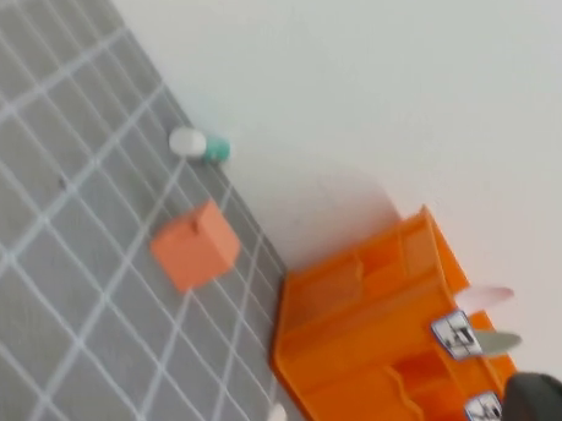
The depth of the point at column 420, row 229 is 576 millimeters.
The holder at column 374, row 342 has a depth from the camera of 496 millimeters.
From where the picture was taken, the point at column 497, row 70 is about 579 millimeters away.
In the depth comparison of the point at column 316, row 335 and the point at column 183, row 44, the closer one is the point at column 316, row 335.
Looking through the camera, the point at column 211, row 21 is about 586 millimeters away.
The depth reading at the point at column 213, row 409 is 415 millimeters.
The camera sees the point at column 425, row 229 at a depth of 570 millimeters.
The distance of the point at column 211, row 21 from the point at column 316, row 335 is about 259 millimeters.
